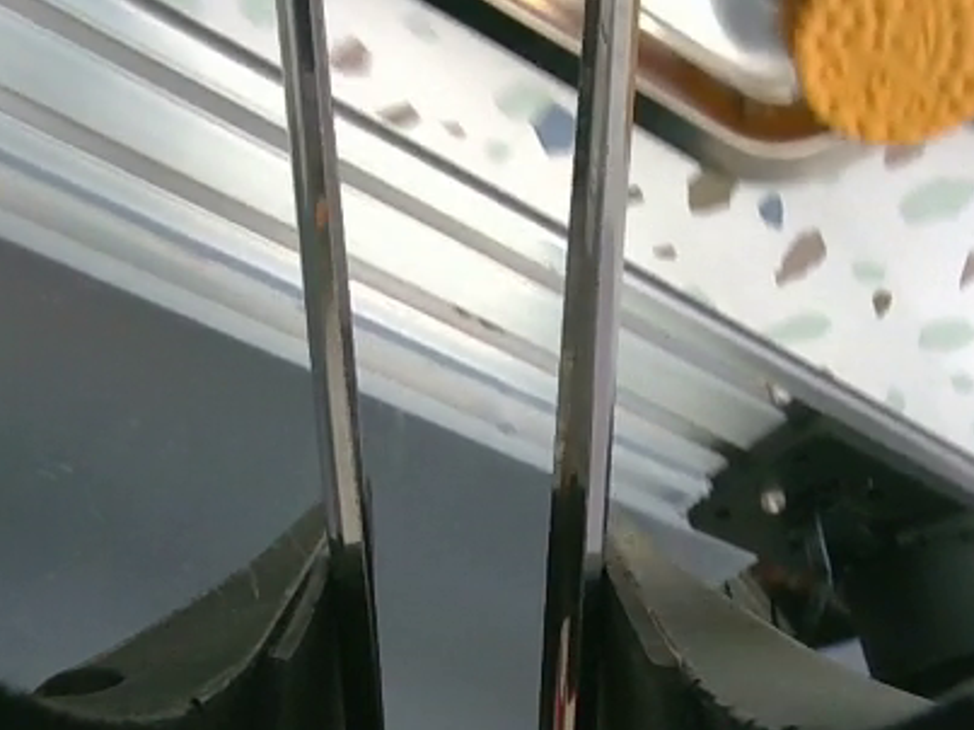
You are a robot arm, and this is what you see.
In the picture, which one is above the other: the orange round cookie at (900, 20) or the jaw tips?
the orange round cookie at (900, 20)

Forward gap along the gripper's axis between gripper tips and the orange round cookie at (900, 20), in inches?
approximately 4.9 in

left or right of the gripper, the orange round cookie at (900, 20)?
right

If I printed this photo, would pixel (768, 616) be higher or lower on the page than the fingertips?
lower

